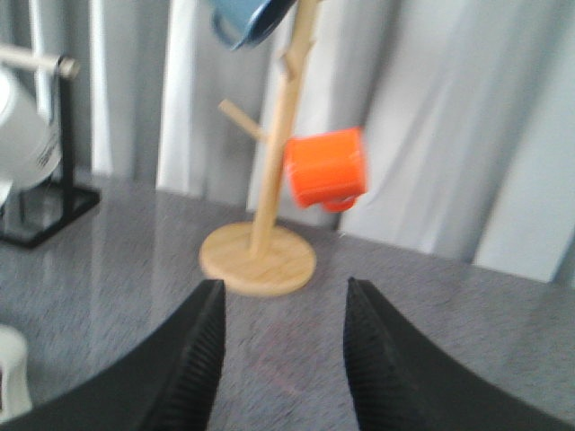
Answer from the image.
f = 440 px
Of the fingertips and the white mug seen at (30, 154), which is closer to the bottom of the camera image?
The fingertips.
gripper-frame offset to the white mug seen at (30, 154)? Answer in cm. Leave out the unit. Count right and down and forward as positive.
[-26, 4, 33]
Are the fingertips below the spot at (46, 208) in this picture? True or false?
True.
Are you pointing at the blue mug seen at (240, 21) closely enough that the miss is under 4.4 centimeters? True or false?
False.
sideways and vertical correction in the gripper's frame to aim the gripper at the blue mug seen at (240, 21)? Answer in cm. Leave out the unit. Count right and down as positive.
[-5, -8]
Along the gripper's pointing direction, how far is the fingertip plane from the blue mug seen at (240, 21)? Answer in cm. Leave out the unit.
34
